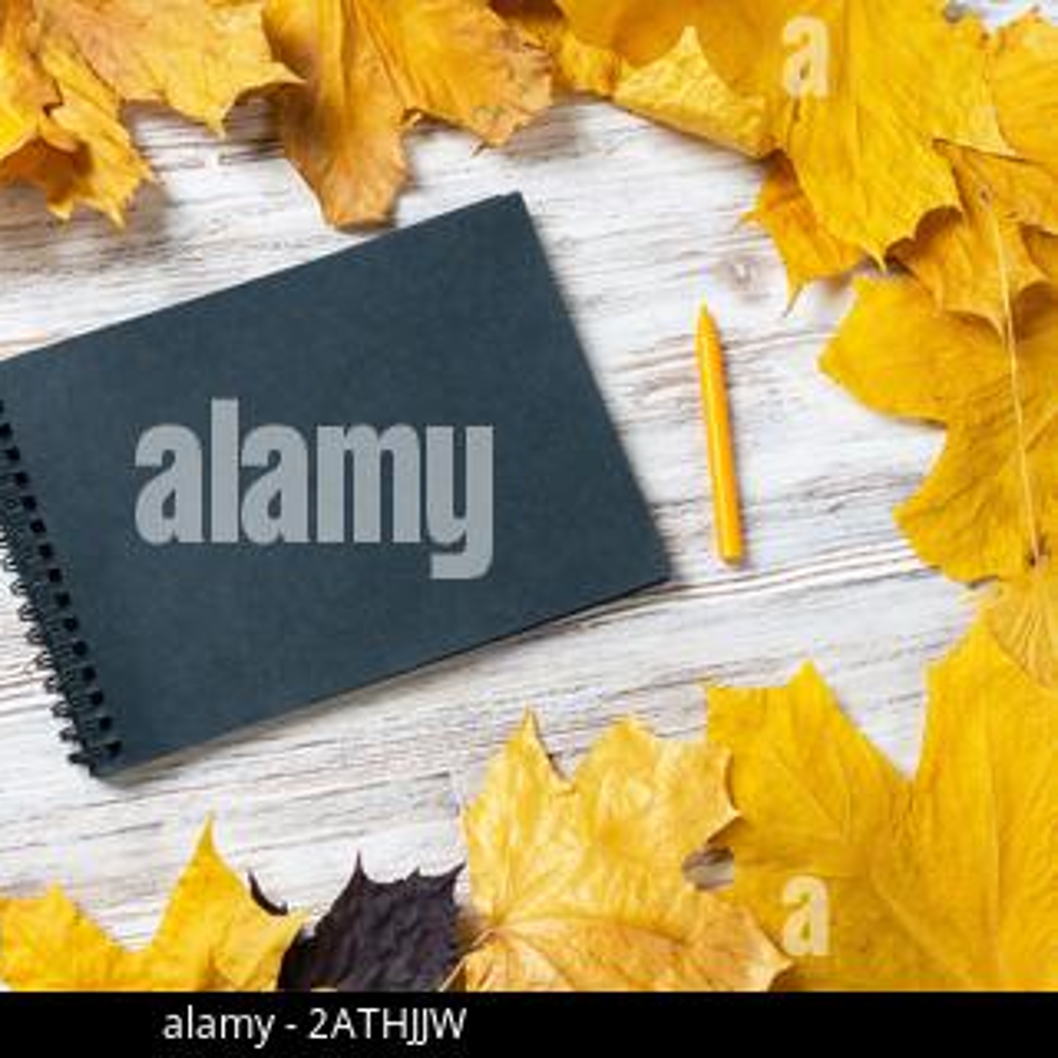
End to end, the yellow pencil spans about 9 centimeters.
The estimated length of the black notebook cover is 21 centimeters.
A gripper closing on the yellow maple leaf at column 606, row 874 needs an opening of about 12 centimeters.
The black notebook cover sits 114 centimeters from the camera.
